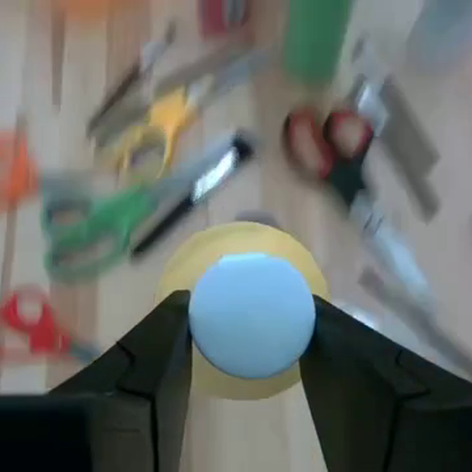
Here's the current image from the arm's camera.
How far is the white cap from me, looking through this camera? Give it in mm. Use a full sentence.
In camera coordinates, the white cap has a depth of 90 mm.
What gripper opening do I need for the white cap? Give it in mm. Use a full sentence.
A grasp on the white cap requires a jaw opening of about 26 mm.
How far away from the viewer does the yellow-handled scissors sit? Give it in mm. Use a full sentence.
The camera sees the yellow-handled scissors at a depth of 381 mm.
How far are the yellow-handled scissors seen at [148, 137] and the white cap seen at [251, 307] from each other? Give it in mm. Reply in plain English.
Straight-line distance, the yellow-handled scissors seen at [148, 137] to the white cap seen at [251, 307]: 315 mm.
